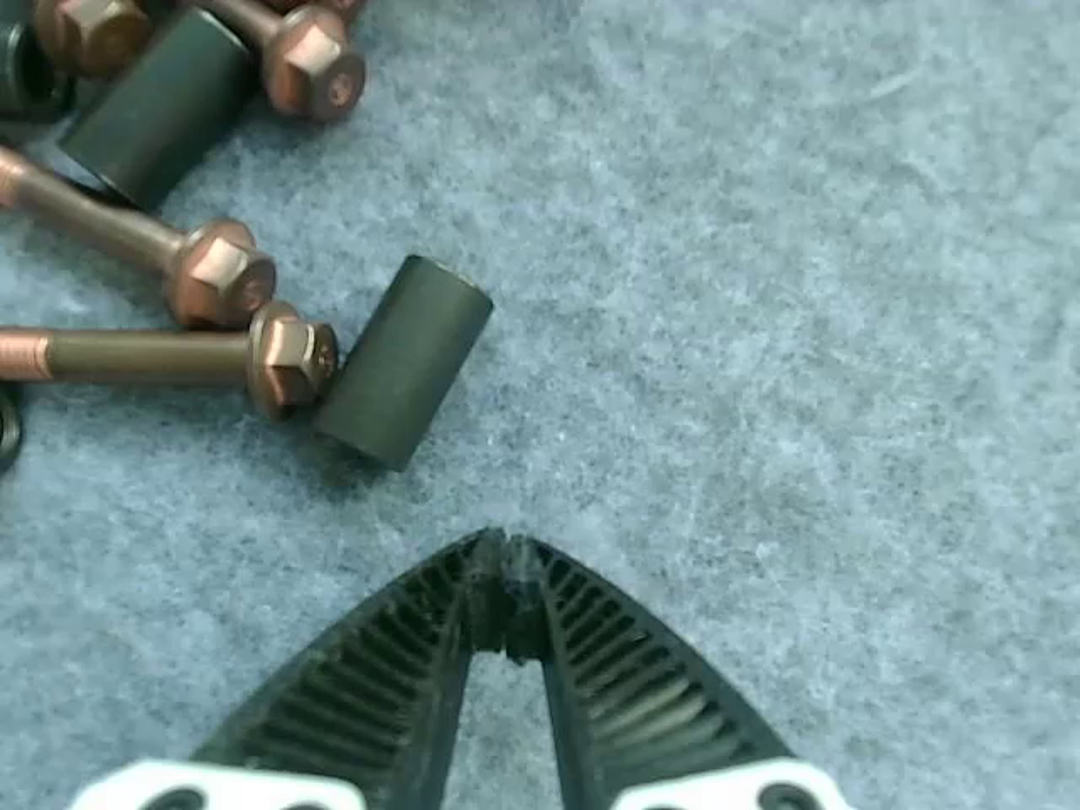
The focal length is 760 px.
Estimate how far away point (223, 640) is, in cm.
13.2
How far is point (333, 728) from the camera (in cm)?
8.3
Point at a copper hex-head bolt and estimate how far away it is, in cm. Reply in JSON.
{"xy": [159, 355], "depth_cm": 12.8}
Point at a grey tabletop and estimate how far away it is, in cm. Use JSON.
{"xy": [810, 253], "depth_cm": 14.4}
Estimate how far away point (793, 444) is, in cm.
13.9
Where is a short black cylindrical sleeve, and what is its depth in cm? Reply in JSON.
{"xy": [402, 365], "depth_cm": 12.4}
